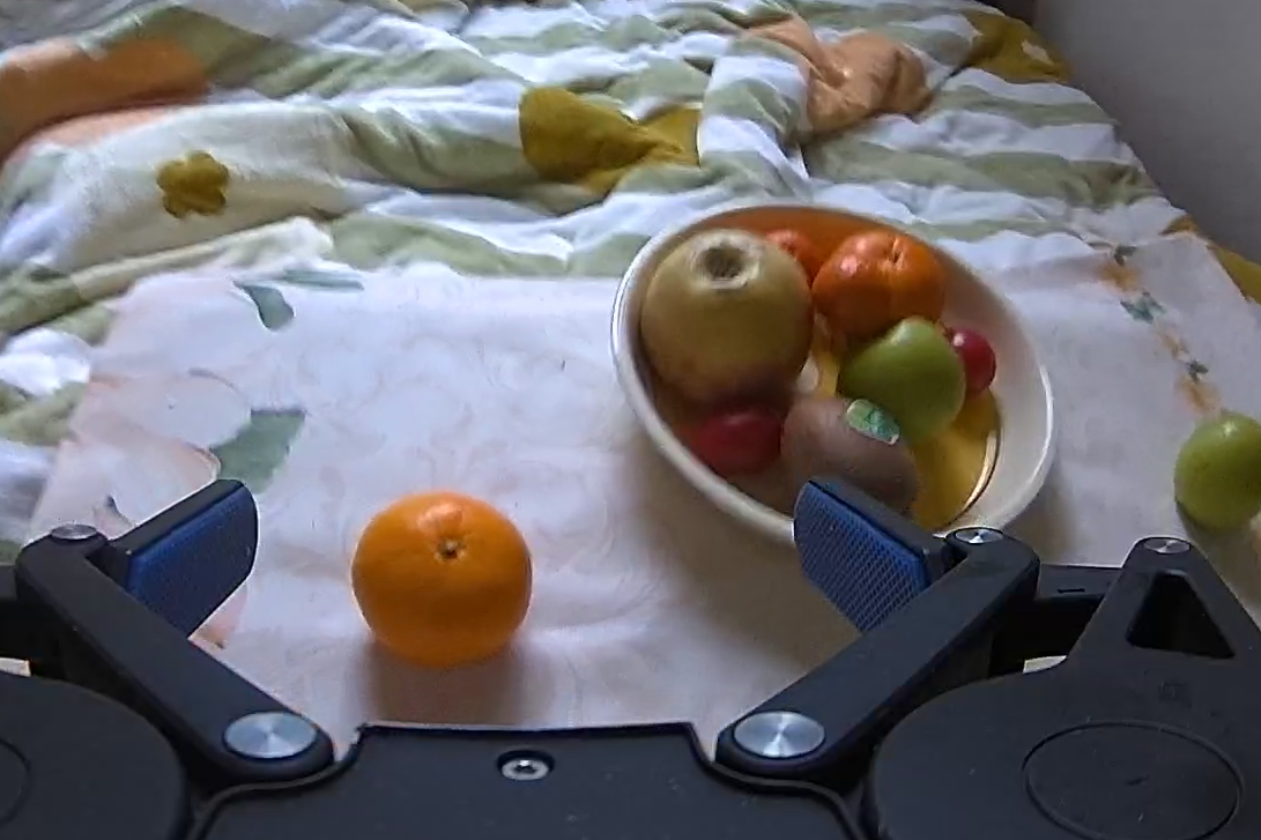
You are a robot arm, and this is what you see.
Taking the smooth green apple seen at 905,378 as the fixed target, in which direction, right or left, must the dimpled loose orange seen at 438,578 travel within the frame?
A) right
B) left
A) right

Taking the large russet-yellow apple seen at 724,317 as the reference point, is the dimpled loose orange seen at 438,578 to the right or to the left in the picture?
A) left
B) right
A) left

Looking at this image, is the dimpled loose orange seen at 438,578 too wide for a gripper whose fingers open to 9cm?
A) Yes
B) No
B) No

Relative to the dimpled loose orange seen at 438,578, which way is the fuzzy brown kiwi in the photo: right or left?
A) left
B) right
B) right

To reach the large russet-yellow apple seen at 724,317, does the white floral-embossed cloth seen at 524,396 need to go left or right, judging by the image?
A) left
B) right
B) right

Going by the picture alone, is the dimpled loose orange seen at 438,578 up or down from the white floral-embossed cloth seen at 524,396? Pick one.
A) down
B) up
A) down

